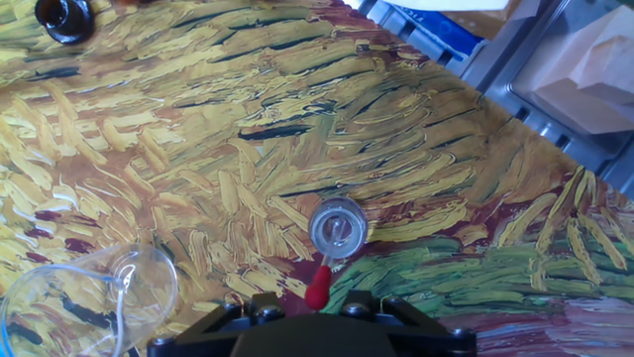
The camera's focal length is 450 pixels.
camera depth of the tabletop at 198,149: 39 centimeters
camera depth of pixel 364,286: 39 centimeters
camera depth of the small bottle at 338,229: 32 centimeters
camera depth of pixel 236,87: 39 centimeters
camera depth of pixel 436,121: 38 centimeters
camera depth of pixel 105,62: 40 centimeters
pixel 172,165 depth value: 40 centimeters
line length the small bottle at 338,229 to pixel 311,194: 7 centimeters
